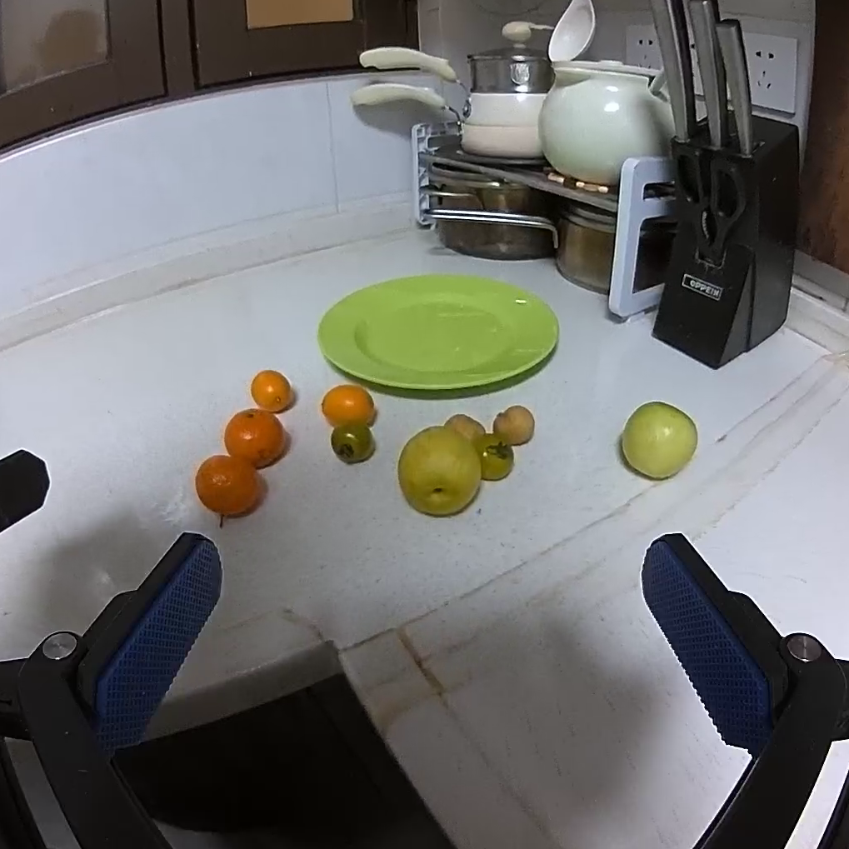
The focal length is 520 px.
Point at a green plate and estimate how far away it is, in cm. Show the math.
Location: (413, 331)
Opposite edges: (318, 332), (557, 332)
Apparent size = 557 − 318 = 239 px
True size ≈ 21.8 cm
Depth = focal length × true size / apparent size = 520 × 21.8 / 239 = 47.4 cm
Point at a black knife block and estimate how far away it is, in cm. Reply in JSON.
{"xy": [723, 304], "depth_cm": 40.5}
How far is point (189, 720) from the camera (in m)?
0.205
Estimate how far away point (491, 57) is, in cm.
56.1
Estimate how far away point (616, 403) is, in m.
0.393
